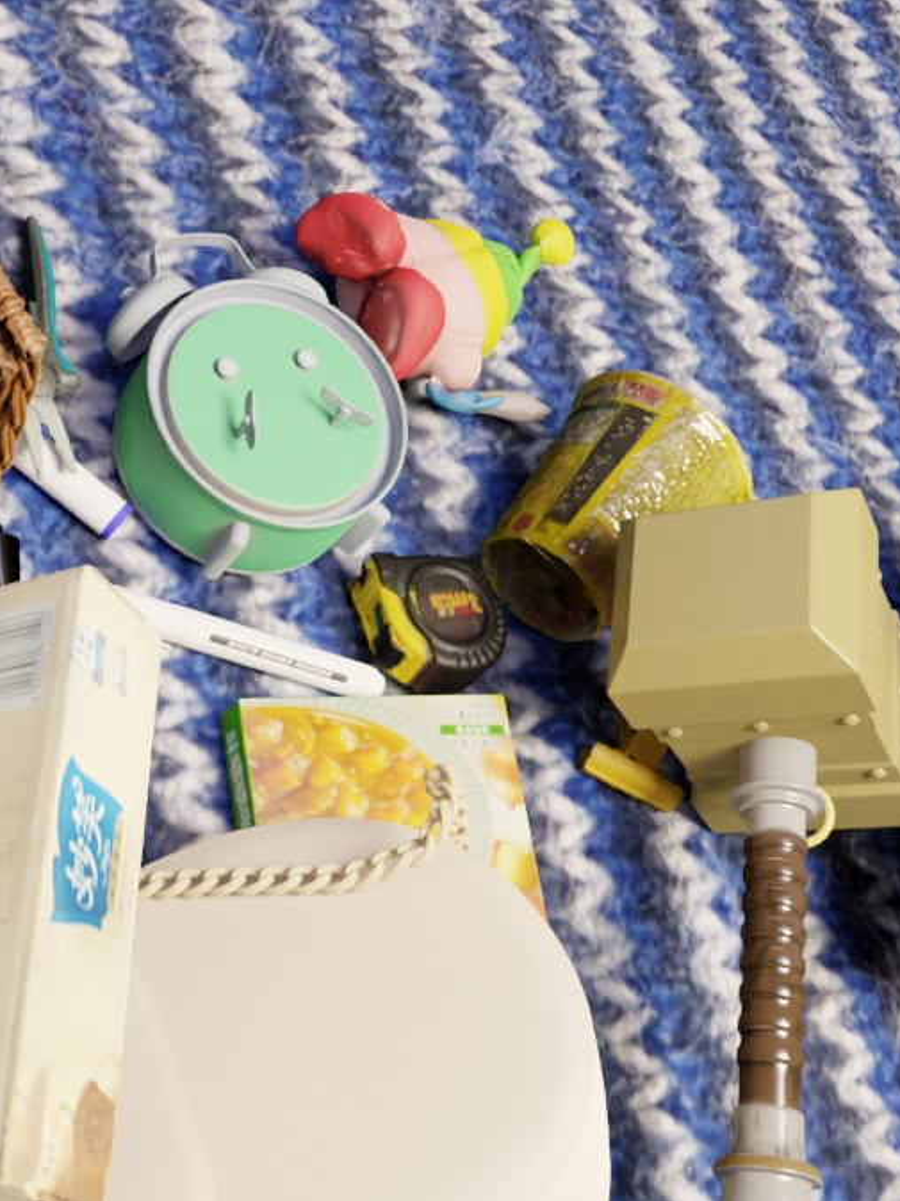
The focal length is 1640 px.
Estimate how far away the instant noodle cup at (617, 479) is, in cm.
78.1
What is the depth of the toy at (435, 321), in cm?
79.8
